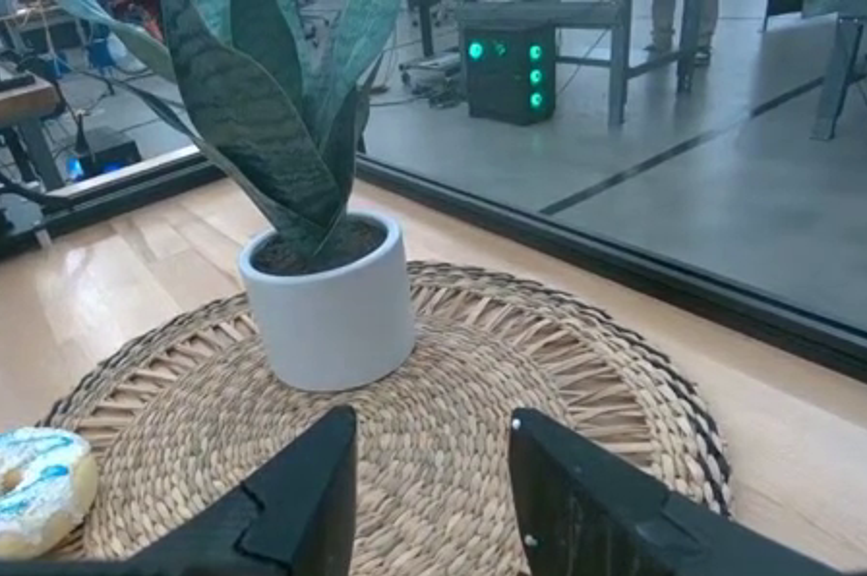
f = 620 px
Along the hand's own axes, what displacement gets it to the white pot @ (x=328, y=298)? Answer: left 36 millimeters, down 39 millimeters and forward 224 millimeters
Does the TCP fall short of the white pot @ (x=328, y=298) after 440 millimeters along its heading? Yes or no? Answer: no
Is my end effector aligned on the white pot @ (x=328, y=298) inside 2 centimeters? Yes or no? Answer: no
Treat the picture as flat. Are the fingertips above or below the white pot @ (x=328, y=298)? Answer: below
